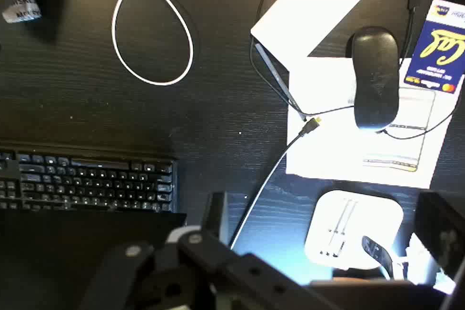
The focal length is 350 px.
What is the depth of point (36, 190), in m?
0.66
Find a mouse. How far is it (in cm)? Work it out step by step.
Position in the image: (375, 56)
Opposite edges: (374, 27), (378, 130)
Size in pixels = sqrt((378 - 374)**2 + (130 - 27)**2) = 103 px
Physical size ~ 16.2 cm
Distance = focal length * physical size / size in pixels = 350 * 16.2 / 103 = 55.0 cm
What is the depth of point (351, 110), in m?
0.62
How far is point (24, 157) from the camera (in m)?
0.63
